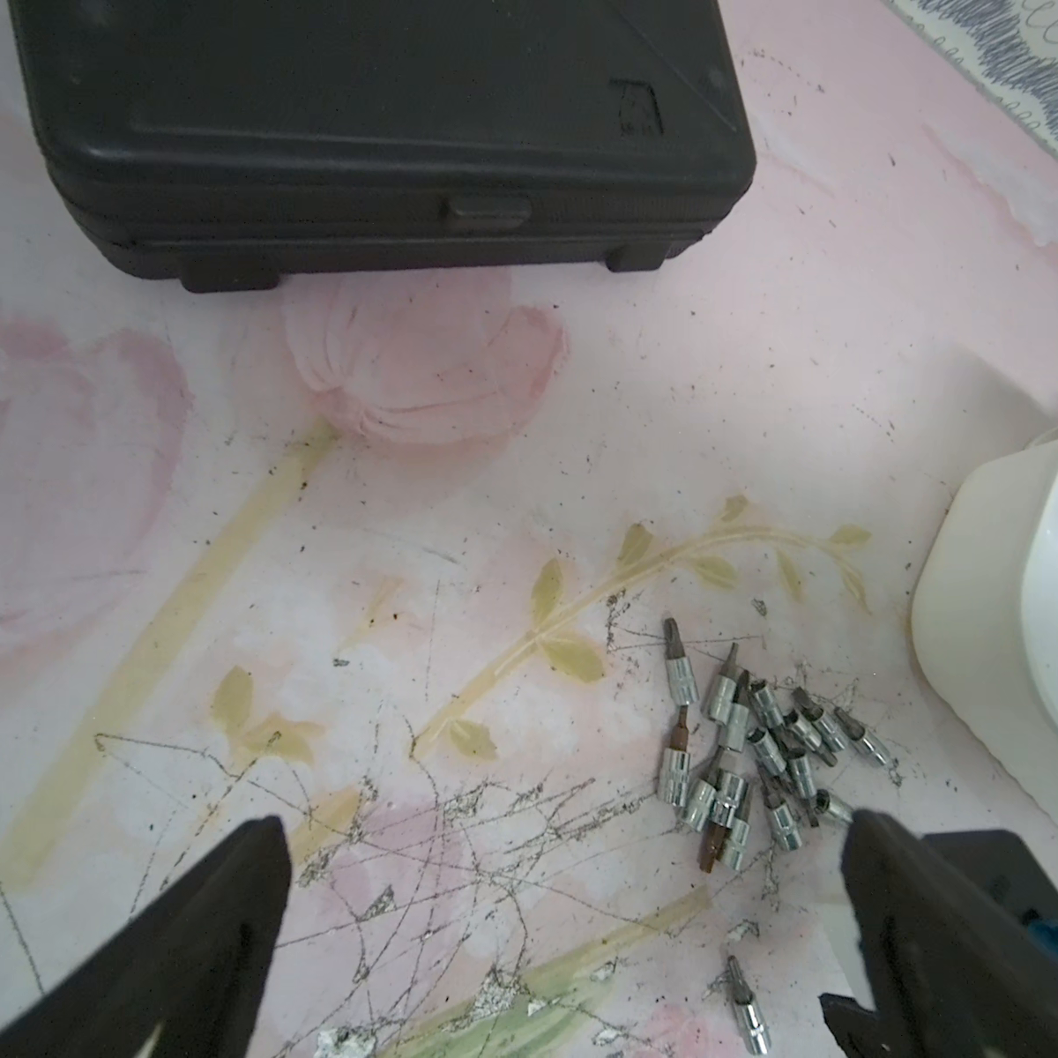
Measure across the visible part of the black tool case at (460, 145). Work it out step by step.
Real size: about 22.0 cm
Opposite edges: (40, 145), (751, 145)
Size in the image = 751 - 40 = 711 px
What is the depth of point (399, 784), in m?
0.208
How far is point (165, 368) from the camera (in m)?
0.197
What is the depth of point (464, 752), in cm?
21.8
